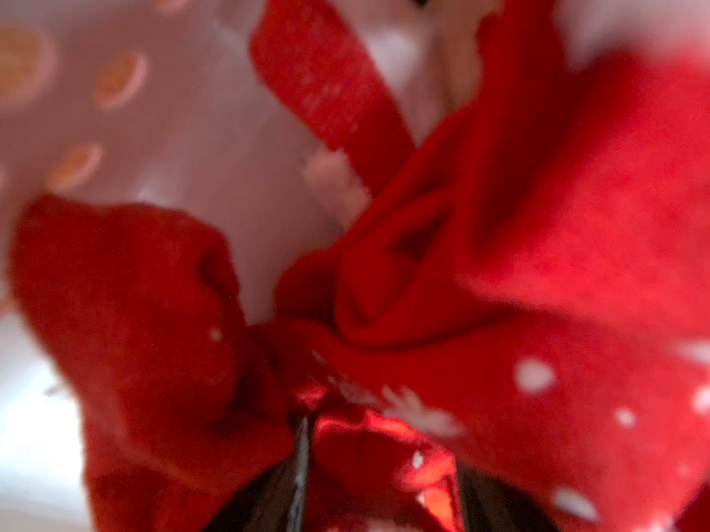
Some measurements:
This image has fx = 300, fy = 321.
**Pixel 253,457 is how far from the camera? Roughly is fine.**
66 mm

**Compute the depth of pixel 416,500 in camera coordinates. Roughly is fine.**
94 mm

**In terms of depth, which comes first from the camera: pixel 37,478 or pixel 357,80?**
pixel 357,80

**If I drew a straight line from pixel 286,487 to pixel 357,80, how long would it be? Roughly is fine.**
92 mm

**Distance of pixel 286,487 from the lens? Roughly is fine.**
77 mm

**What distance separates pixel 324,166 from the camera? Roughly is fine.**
70 mm

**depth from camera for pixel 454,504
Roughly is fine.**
93 mm

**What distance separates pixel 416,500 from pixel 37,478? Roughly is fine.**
125 mm

